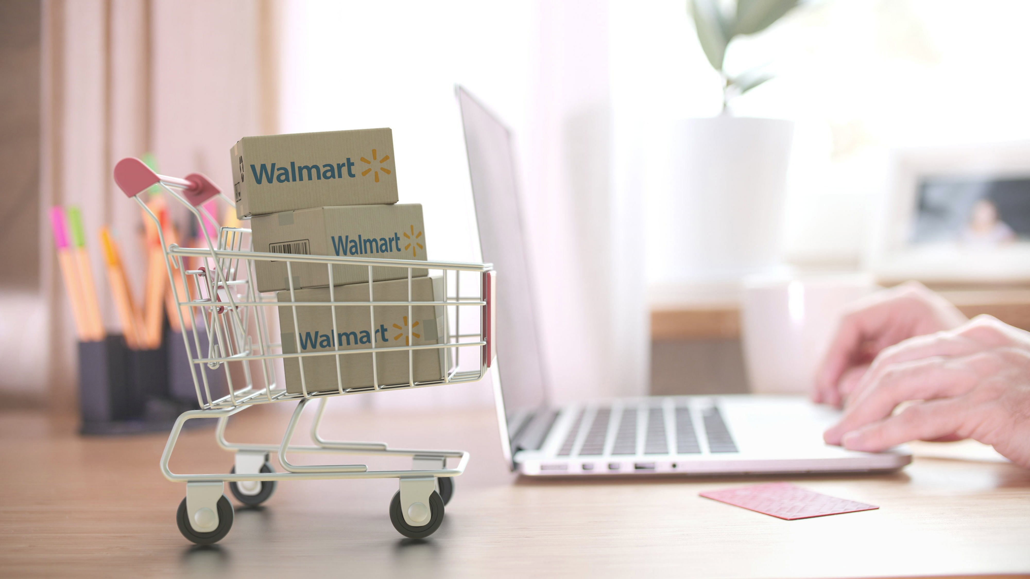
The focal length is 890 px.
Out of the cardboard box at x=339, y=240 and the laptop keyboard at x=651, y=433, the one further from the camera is the laptop keyboard.
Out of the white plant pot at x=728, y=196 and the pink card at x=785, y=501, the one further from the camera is the white plant pot.
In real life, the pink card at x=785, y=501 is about three inches long.
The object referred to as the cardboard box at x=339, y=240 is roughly three inches long.
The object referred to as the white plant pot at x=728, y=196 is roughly five inches long.
